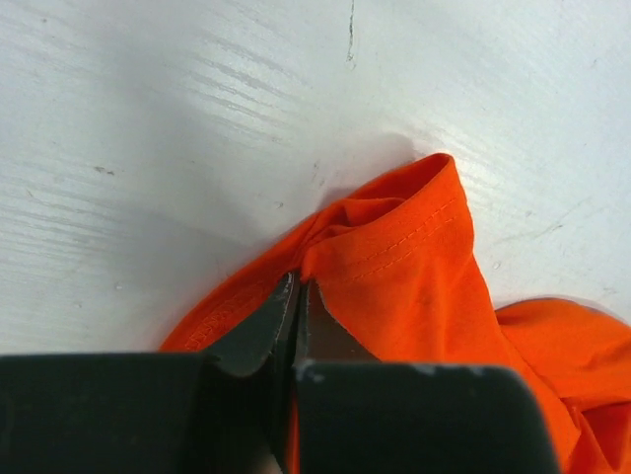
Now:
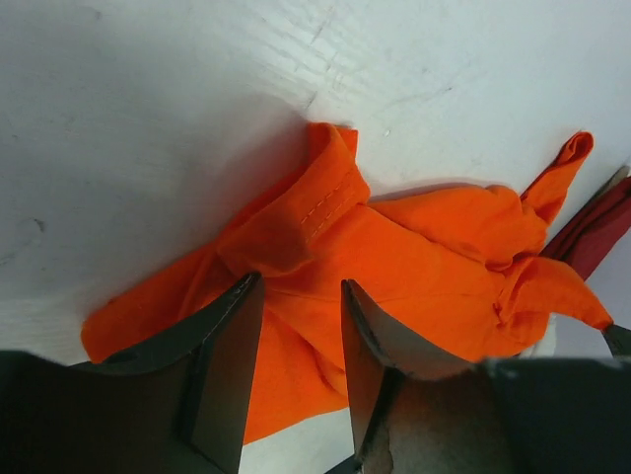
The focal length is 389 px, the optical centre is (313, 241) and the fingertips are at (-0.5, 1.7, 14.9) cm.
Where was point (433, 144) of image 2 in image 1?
[550, 274]
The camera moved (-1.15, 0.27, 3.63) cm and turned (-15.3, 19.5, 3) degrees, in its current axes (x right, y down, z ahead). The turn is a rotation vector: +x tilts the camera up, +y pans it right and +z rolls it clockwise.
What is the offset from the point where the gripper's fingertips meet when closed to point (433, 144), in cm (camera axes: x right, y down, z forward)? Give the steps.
Match in image 1: (550, 274)
Lens distortion: small
Corrected for the turn = (550, 274) rotated by (15.3, -19.5, -3) degrees = (395, 163)
Disparity in x = 395 − 433 = -38 px
Pixels from centre = 395 − 313 = 82 px
Depth = (focal length × move right − pixels from centre × move ahead) / disparity = (389 × (-1.15) − 82 × 3.63) / (-38) = (-447.35 − 297.66) / (-38) = -745.01 / (-38) = 19.6 cm
Right of the camera = (x − centre x) × depth / focal length = (433 − 313) × 19.6 / 389 = 6.0 cm
Down from the camera = (y − centre y) × depth / focal length = (144 − 241) × 19.6 / 389 = -4.9 cm
From the fingertips = (right, down, depth) − fingertips = (6.0, -4.9, 19.6) − (-0.5, 1.7, 14.9) = (6.5, -6.6, 4.7) cm
Between the fingers? no
